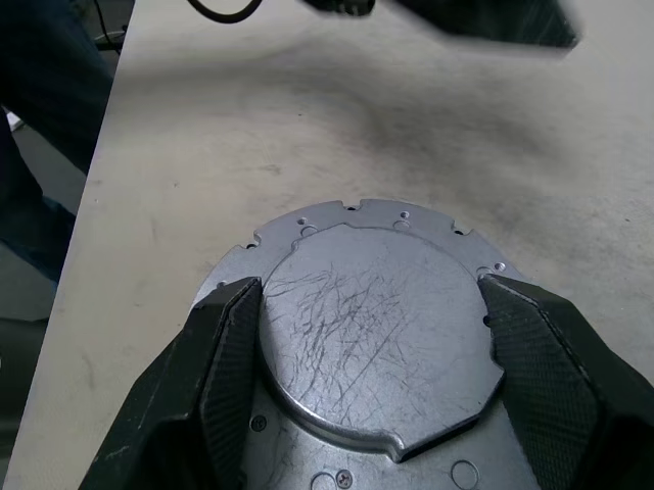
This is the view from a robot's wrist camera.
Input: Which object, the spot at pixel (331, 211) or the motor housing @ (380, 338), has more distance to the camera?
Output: spot at pixel (331, 211)
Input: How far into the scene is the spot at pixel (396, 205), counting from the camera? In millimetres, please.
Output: 123
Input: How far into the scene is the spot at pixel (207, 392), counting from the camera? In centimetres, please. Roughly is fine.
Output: 6
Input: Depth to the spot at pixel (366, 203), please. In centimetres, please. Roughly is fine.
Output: 12
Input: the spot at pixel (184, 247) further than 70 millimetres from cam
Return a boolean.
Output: true
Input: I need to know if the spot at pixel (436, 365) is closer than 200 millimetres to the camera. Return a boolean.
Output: true
